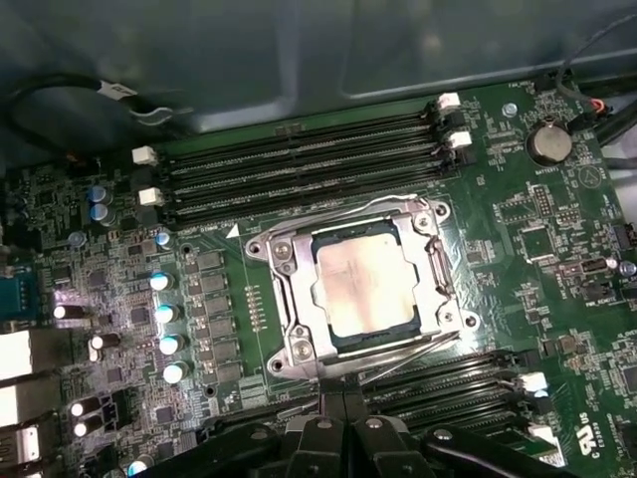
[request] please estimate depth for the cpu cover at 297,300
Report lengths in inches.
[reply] 7.2 inches.
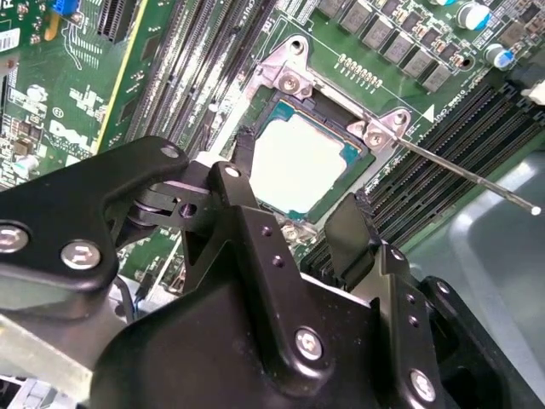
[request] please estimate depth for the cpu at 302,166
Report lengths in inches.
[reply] 6.4 inches.
